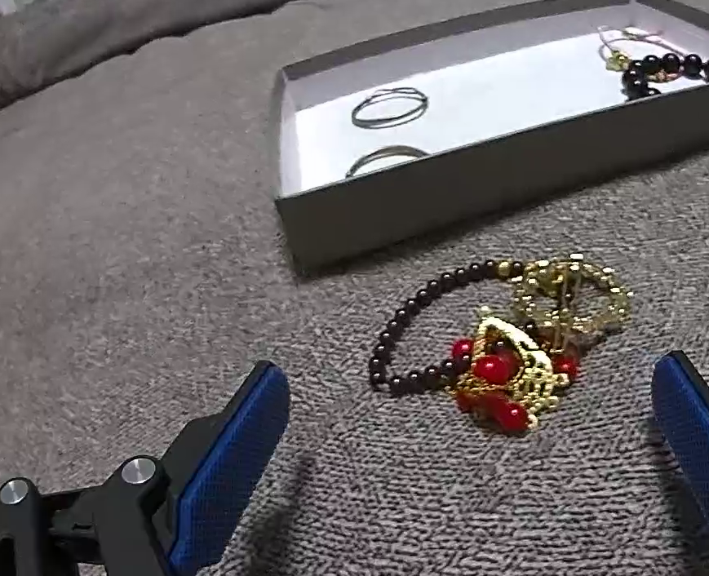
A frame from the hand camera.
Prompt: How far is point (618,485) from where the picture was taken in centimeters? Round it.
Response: 10cm.

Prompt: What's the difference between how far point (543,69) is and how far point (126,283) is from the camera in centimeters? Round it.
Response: 6cm.

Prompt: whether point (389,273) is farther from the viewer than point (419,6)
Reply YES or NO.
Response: NO.

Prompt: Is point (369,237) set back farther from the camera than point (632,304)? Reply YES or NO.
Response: YES.

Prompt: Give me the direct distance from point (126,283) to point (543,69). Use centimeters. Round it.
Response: 29cm.

